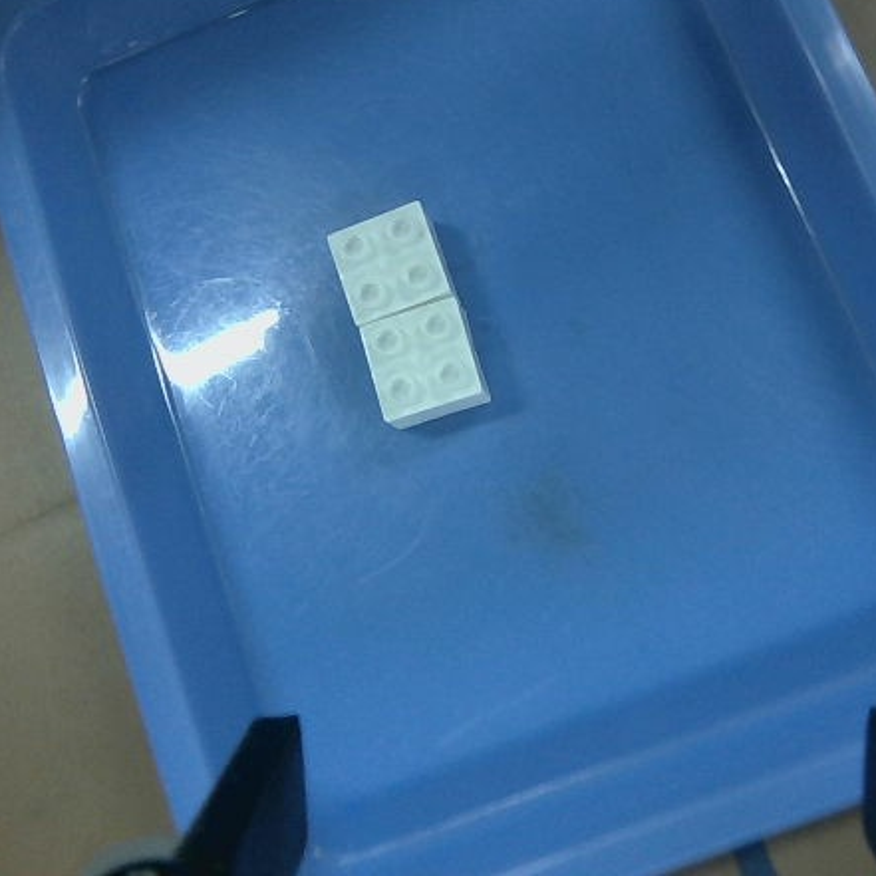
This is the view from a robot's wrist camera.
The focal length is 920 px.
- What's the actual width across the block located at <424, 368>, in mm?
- 32 millimeters
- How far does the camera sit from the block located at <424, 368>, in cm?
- 28.3 centimeters
